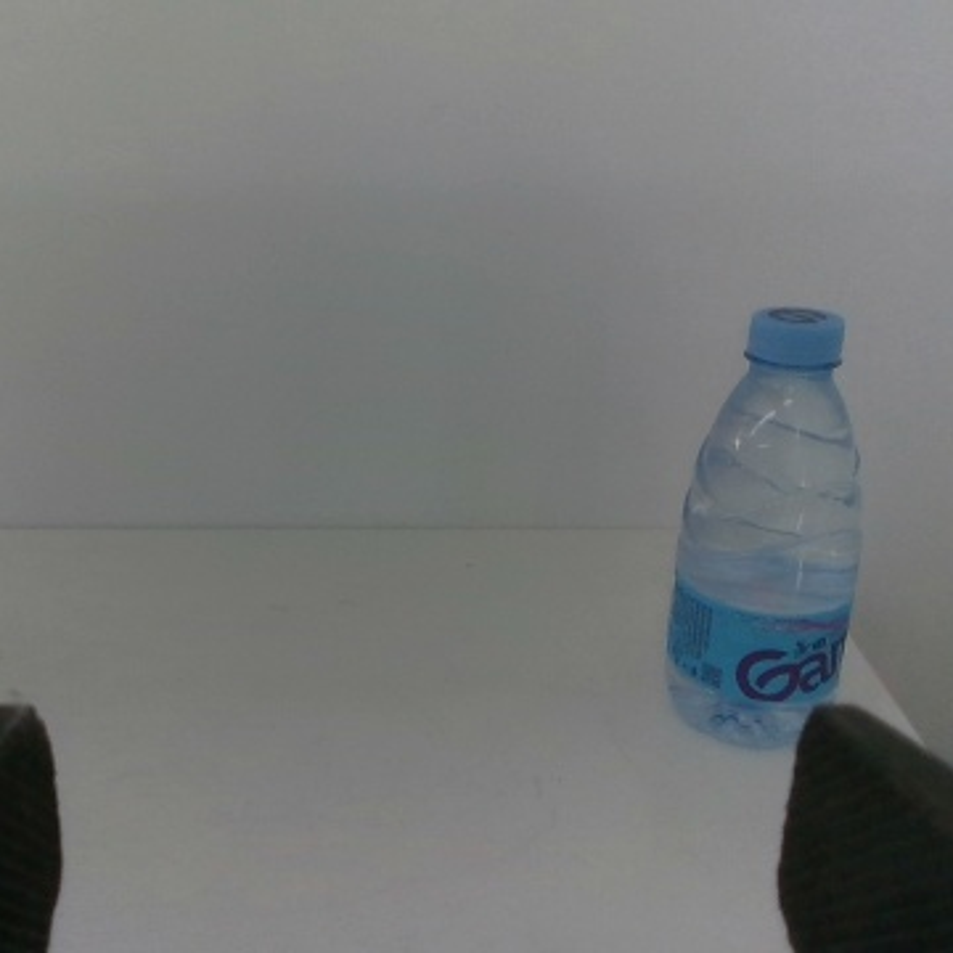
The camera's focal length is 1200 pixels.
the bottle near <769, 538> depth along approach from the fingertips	30.2 cm.
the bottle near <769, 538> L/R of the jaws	Right.
